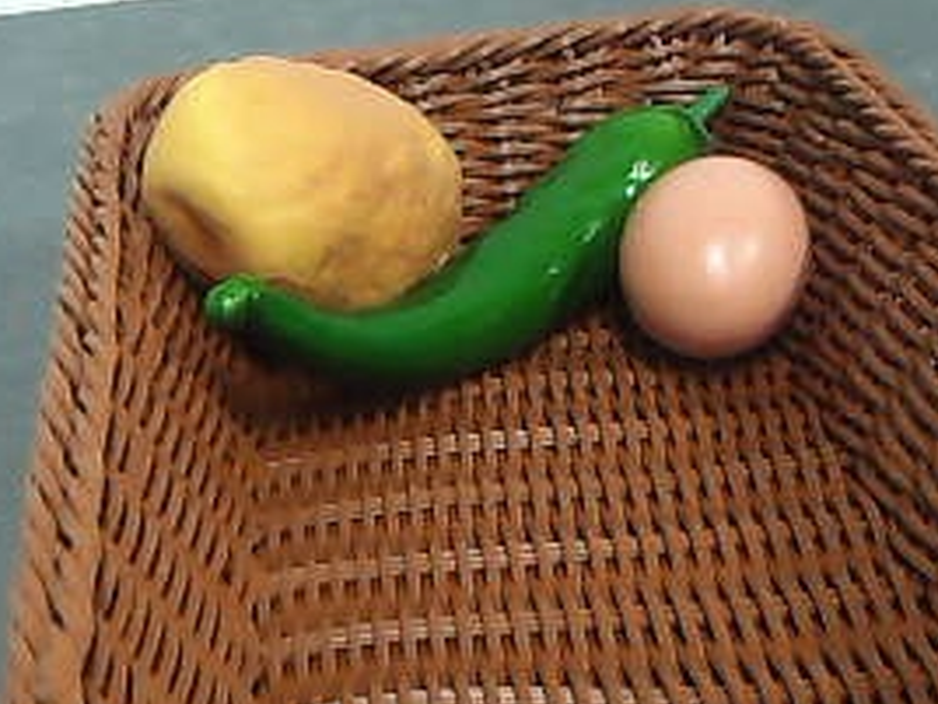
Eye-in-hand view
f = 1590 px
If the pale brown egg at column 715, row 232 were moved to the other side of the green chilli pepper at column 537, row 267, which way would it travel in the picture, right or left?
left
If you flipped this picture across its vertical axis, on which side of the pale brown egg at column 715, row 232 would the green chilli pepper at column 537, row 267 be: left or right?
right
